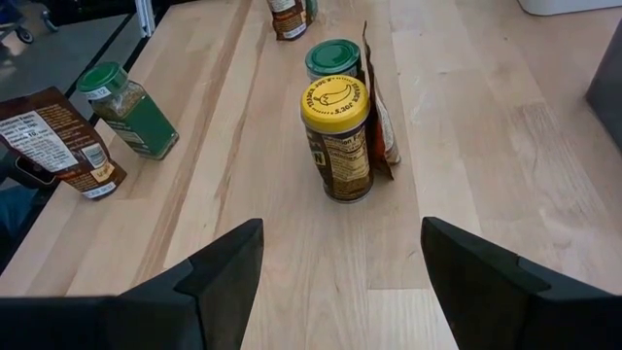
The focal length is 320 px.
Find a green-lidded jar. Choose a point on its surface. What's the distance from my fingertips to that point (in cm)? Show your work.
Where the fingertips would meet: pixel (343, 230), depth ≈ 10.9 cm
Green-lidded jar: pixel (129, 109), depth ≈ 31.9 cm
Ahead = object depth − fingertip depth = 31.9 − 10.9 = 21.0 cm
Right of the fingertips ≈ -19.7 cm
Down from the fingertips ≈ -8.7 cm
Straight-line distance = √(ahead² + right² + down²) = √(21.0² + (-19.7)² + (-8.7)²) = 30.1 cm
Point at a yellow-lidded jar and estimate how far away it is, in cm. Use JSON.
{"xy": [337, 141], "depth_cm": 22.3}
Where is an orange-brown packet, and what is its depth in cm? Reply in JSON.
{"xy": [63, 141], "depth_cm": 31.0}
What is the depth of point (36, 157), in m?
0.31
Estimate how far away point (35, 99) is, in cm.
28.2
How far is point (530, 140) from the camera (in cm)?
29.2
